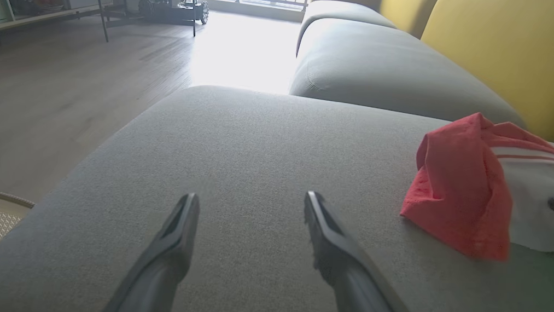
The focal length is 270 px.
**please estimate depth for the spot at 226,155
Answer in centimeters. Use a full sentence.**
Seen from the camera, the spot at 226,155 lies at a depth of 30.0 centimeters.

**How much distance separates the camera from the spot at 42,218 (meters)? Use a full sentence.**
The distance from the camera to the spot at 42,218 is 0.214 meters.

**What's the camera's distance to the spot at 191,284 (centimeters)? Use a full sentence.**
From the lens, the spot at 191,284 is about 17.9 centimeters away.

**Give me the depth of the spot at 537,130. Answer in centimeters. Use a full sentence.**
The estimated depth of the spot at 537,130 from the camera is 70.0 centimeters.

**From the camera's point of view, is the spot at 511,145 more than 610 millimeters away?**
no

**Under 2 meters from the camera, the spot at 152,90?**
yes

